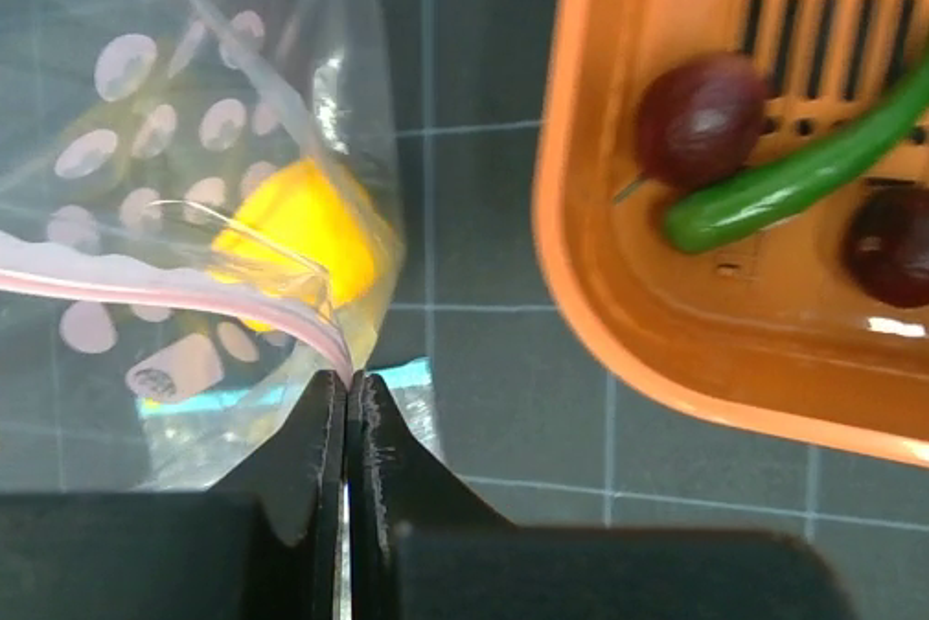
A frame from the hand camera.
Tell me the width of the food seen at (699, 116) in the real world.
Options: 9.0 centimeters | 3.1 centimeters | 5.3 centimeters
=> 5.3 centimeters
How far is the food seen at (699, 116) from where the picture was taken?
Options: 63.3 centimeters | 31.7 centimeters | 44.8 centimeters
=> 31.7 centimeters
